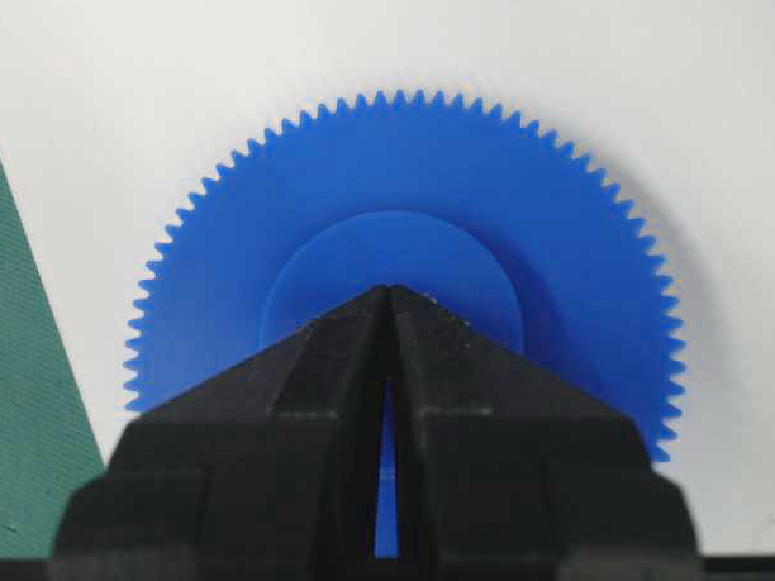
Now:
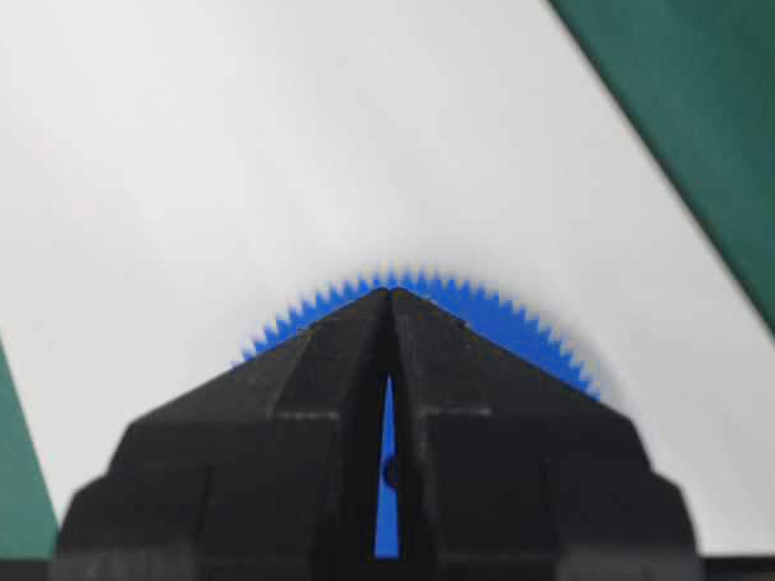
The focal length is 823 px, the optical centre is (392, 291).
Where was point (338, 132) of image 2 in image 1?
out of view
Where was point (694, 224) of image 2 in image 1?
out of view
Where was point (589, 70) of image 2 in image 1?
out of view
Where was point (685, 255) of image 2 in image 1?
out of view
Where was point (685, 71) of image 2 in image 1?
out of view
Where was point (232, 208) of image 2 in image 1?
out of view
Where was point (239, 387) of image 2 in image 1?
on the gripper
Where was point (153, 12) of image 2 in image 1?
out of view
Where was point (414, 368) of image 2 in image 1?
on the gripper
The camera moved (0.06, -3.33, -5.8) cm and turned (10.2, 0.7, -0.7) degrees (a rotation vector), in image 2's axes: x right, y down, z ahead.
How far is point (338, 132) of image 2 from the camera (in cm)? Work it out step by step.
In image 1: out of view, so can't triangulate
Depth ≈ 30.5 cm
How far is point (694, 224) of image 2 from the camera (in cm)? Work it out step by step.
In image 1: out of view, so can't triangulate
Depth ≈ 28.4 cm
